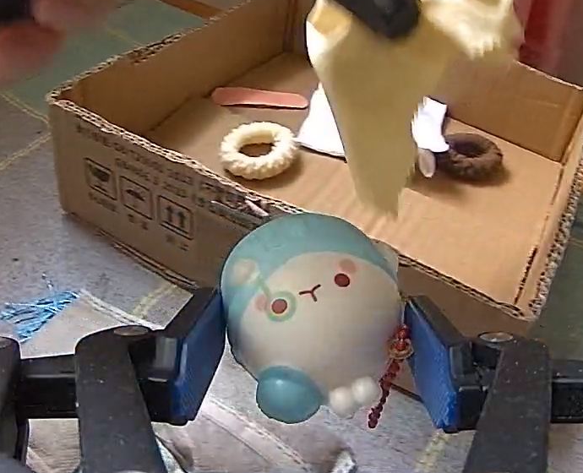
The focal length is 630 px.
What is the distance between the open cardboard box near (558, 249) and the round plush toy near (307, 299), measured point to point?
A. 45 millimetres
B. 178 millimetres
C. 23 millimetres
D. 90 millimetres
B. 178 millimetres
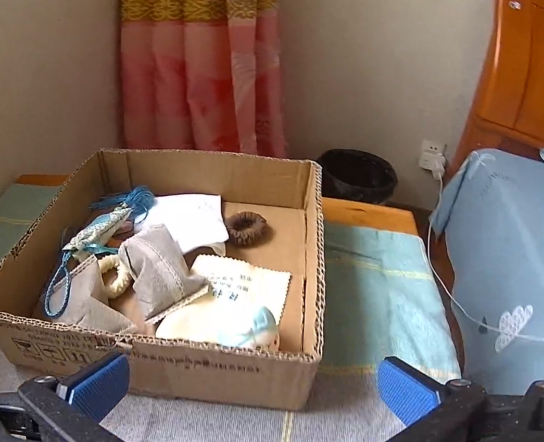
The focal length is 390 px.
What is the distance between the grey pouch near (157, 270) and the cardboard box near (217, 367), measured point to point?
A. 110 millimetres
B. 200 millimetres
A. 110 millimetres
